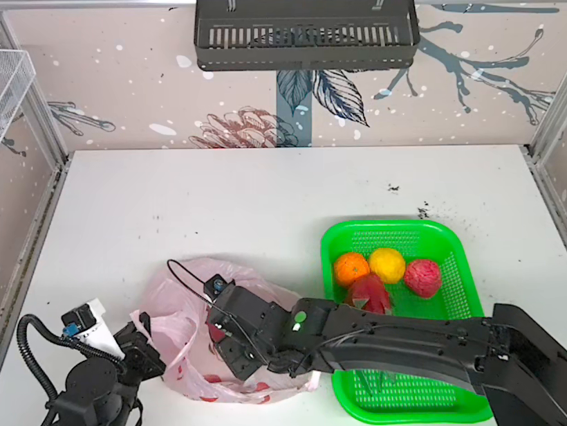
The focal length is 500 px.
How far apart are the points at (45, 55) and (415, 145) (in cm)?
90.1
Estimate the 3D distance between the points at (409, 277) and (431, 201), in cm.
25.6
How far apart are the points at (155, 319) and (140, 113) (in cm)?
59.4
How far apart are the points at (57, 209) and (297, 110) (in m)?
0.61
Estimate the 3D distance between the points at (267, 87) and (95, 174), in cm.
48.1
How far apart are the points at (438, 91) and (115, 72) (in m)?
0.74
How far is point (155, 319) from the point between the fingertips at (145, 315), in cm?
1.7
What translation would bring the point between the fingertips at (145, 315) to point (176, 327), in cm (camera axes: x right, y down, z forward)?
4.7, 2.0, 0.8
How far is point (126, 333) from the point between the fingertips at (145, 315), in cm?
7.7
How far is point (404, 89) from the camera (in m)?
1.18
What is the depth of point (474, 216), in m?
1.12
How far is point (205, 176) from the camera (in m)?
1.25
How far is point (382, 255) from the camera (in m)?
0.97
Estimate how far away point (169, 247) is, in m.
1.05
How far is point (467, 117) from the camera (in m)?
1.23
